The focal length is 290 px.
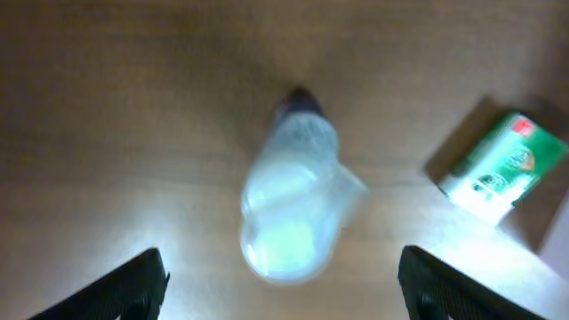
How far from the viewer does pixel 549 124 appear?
0.253 m

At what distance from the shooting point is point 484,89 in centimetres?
24.6

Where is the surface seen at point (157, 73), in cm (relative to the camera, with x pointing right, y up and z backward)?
(-11.3, 7.7, -25.3)

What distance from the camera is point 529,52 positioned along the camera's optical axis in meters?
0.234

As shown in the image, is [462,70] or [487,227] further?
[487,227]

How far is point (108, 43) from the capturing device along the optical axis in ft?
0.808

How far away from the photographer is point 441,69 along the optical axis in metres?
0.242

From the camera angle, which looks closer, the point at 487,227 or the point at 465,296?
the point at 465,296

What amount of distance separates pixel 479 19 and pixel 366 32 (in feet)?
0.293

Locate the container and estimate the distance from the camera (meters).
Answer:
[502, 169], 0.240 meters

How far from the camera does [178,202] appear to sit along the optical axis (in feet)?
0.972

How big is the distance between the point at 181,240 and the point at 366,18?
0.920 feet

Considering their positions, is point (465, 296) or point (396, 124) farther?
point (396, 124)

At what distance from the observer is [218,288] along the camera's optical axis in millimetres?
333

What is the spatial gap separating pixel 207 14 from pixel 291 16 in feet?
0.225

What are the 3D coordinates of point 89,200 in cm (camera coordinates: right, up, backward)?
(-20.7, -4.2, -30.0)

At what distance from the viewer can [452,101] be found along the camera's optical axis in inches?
9.85

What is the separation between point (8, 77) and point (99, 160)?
0.103 m
